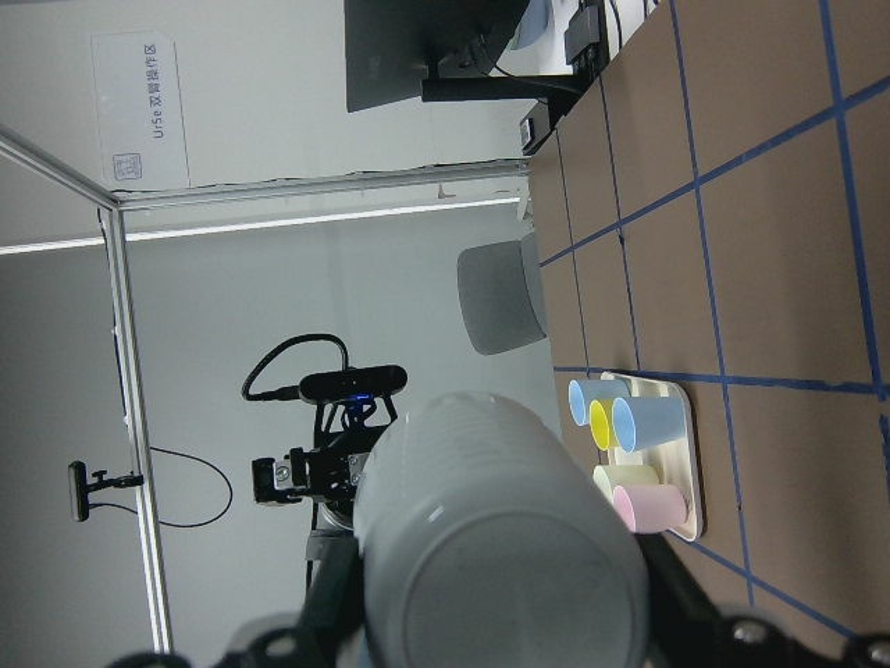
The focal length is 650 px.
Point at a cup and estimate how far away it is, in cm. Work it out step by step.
Location: (644, 420)
Opposite edges: (612, 424), (684, 424)
Span in the image = 684 - 612 = 72 px
True span ≈ 9.9 cm
Distance = focal length · true span / span in the image = 650 · 9.9 / 72 = 89.4 cm
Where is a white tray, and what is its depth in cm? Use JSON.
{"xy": [675, 458], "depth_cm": 91.7}
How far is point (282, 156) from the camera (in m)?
2.574
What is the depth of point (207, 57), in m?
2.542
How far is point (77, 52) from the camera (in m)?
2.500
